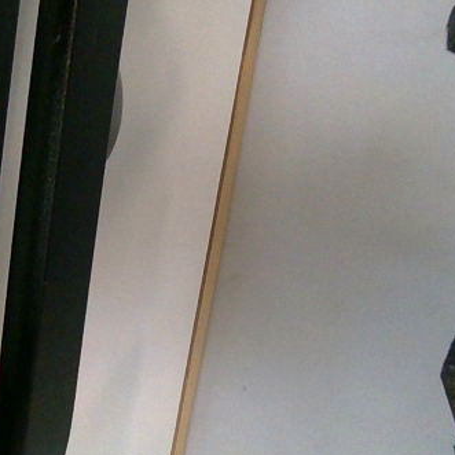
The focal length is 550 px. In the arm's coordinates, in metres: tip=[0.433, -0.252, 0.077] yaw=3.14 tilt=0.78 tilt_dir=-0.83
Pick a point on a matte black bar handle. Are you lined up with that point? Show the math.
Matte black bar handle: pixel (63, 198)
Going straight down, the gripper lands at: (367, 325)
Error right in the image: about -0.003 m
Error up in the image: about 0.029 m
Image right, in the arm's axes = (cos(yaw), sin(yaw)) = (cos(3.14), sin(3.14)) = (-1.000, 0.002)
Image up, in the arm's axes = (-sin(yaw), cos(yaw)) = (-0.002, -1.000)
Move = error right * image right + error up * image up = -0.003 * (-1.000, 0.002) + 0.029 * (-0.002, -1.000) = (0.003, -0.029) m
Goal = tip + move = (0.433, -0.252) + (0.003, -0.029) = (0.436, -0.281) m
Length of the move = sqrt(0.003^2 + (-0.029)^2) = 0.029 m
Lined up (within 0.02 m)? 0.029 >= 0.02, so no
